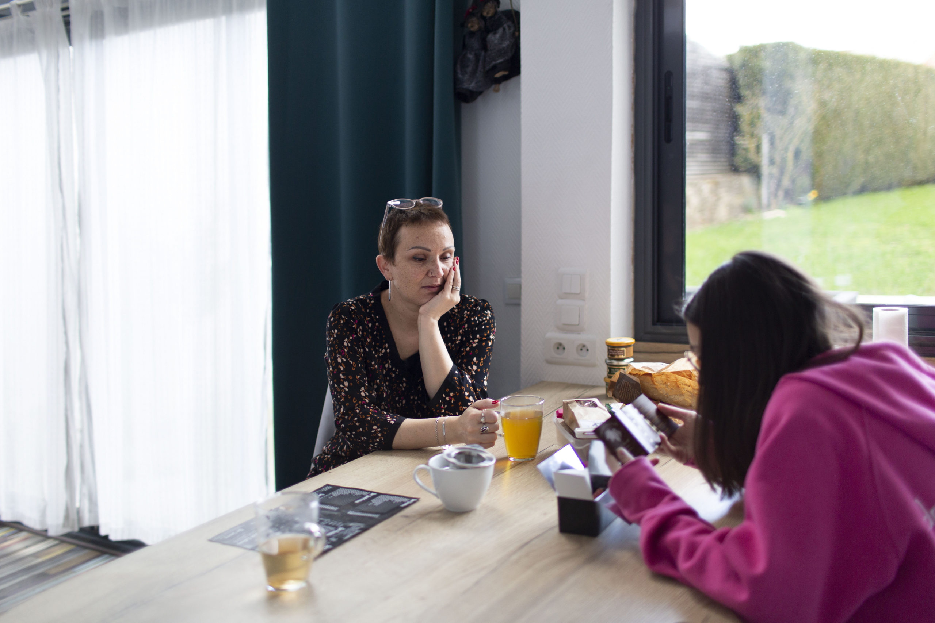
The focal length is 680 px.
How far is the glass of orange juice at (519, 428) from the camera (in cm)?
124.5
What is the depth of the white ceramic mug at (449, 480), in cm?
98.7
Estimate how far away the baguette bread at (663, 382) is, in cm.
153.9
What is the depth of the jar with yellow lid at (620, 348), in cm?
176.0
